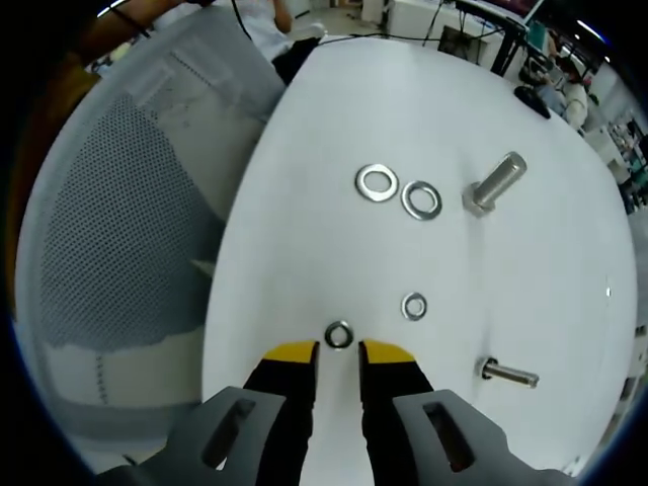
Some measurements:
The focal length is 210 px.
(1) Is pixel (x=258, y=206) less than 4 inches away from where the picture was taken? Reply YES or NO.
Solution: NO
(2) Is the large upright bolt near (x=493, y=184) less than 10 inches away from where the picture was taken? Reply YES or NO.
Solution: YES
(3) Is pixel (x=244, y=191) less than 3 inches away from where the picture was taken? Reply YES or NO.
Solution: NO
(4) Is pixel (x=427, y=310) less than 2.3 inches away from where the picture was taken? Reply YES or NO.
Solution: NO
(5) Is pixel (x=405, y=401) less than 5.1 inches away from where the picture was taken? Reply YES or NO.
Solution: YES
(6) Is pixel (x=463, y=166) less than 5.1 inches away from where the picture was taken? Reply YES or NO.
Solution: NO
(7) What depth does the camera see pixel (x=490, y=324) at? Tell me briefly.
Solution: The scene depth at pixel (x=490, y=324) is 5.0 inches.
